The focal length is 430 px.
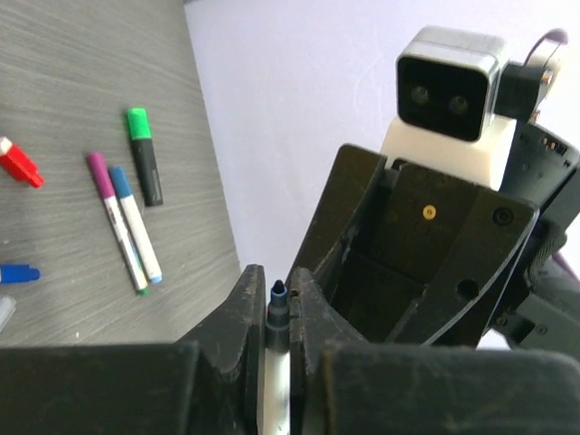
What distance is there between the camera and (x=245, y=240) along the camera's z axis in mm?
715

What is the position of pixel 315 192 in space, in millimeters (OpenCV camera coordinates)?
(41, -40, 687)

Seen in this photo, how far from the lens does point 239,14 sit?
27.11 inches

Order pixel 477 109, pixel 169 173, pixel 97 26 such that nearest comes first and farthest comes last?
pixel 477 109
pixel 97 26
pixel 169 173

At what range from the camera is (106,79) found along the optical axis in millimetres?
437

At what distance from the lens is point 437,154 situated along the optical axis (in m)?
0.197

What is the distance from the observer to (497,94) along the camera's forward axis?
0.586 feet

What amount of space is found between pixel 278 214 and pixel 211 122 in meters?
0.187

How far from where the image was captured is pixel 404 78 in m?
0.188

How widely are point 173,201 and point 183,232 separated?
1.64 inches

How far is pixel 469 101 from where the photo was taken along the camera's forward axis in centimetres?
17.8

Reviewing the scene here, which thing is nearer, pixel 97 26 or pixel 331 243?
pixel 331 243

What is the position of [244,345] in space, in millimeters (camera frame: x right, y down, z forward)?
(-9, 24, 80)

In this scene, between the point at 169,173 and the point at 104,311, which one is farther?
the point at 169,173

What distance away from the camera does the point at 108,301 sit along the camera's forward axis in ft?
1.222

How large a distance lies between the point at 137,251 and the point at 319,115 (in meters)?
0.375

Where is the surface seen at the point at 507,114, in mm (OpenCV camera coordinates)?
(92, -44, 184)

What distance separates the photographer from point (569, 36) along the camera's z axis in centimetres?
60.1

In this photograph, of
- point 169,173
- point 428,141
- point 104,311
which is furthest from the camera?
point 169,173

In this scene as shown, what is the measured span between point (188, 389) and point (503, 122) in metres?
0.192

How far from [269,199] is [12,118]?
43.1 centimetres

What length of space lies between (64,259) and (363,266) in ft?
0.816

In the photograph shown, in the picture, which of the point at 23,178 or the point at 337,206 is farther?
the point at 23,178
